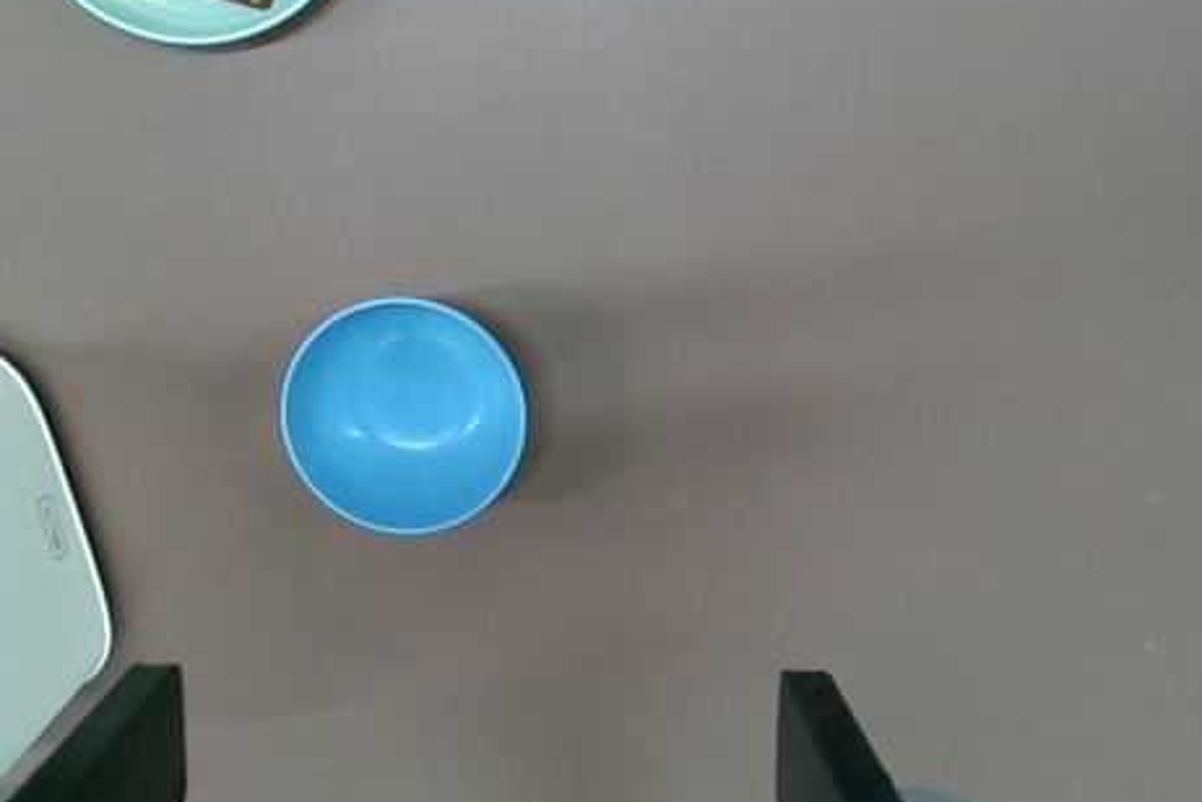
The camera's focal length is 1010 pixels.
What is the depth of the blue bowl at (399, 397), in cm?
56.8
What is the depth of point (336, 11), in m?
0.563
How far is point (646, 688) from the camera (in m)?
0.645
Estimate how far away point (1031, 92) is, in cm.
55.8
